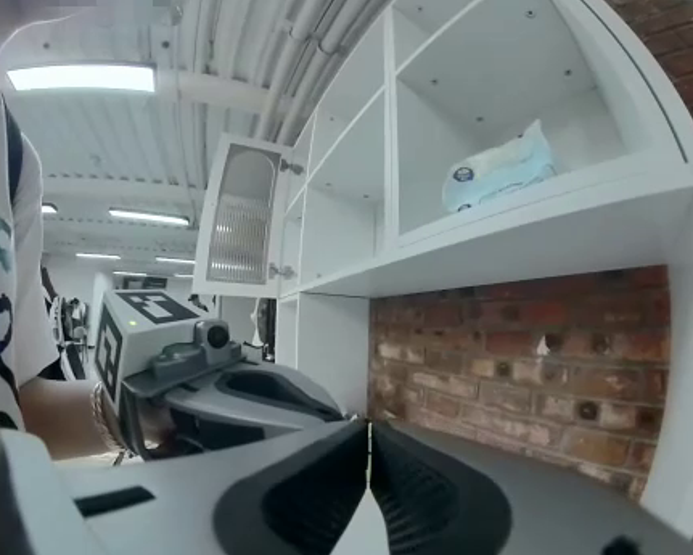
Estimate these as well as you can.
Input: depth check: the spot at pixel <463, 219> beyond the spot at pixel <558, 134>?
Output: No
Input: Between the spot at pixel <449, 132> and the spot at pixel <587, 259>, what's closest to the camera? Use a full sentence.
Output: From the camera's viewpoint, the closer of the spot at pixel <449, 132> and the spot at pixel <587, 259> is the spot at pixel <587, 259>.
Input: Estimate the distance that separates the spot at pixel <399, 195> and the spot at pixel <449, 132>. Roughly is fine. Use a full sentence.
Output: The distance of the spot at pixel <399, 195> from the spot at pixel <449, 132> is about 0.21 m.
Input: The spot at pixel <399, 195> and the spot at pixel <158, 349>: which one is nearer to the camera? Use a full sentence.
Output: In the depth comparison of the spot at pixel <399, 195> and the spot at pixel <158, 349>, the closer one is the spot at pixel <158, 349>.
